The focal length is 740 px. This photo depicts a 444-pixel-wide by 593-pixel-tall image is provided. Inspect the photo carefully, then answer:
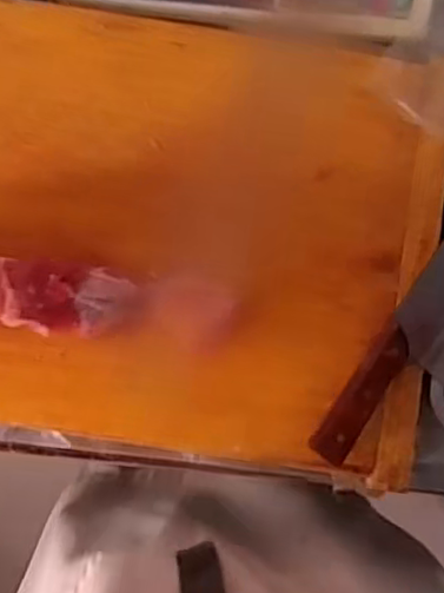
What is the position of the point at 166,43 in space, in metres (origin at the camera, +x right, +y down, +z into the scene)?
(-0.047, -0.221, 0.629)

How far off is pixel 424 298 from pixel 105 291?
0.884 ft

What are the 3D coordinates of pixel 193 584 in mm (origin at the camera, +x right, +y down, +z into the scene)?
(-19, 207, 548)

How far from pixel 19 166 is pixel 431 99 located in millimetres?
354

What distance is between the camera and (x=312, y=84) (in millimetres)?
609

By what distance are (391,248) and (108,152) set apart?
252 mm

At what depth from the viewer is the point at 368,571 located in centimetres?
64.2

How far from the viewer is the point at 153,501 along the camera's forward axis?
85.6 centimetres

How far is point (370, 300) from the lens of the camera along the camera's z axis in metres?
0.610

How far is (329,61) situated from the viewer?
0.607 meters

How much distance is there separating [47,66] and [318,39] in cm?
23.2

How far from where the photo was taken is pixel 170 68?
62.5 centimetres

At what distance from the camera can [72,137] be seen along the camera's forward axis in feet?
2.043

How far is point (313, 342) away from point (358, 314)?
0.044m

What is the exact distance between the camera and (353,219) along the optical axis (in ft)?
2.016

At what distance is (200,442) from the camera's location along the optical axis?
2.012 ft

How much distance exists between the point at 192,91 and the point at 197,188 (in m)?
0.083

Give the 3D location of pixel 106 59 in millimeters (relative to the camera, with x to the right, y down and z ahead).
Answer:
(-98, -204, 626)
